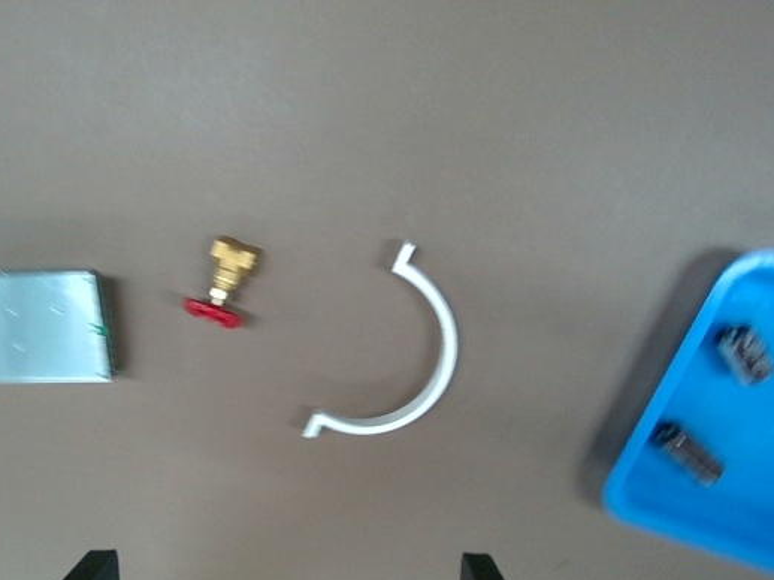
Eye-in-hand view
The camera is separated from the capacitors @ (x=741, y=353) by 49 centimeters.
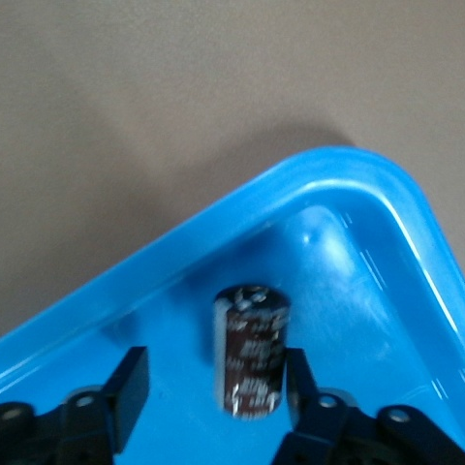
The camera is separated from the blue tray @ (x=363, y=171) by 12 centimeters.
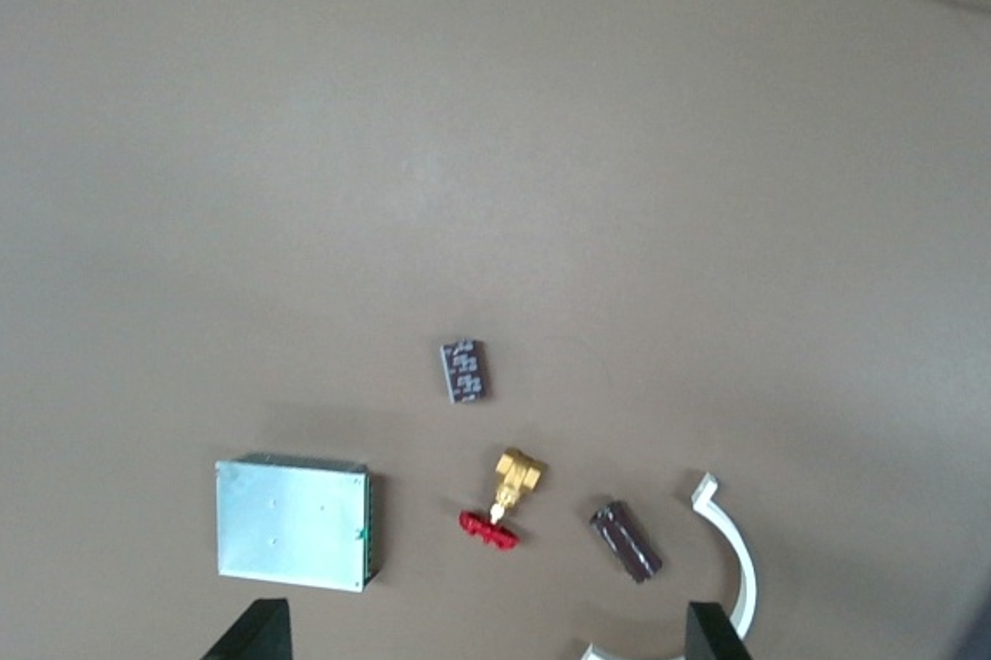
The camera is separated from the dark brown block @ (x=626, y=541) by 53 centimeters.
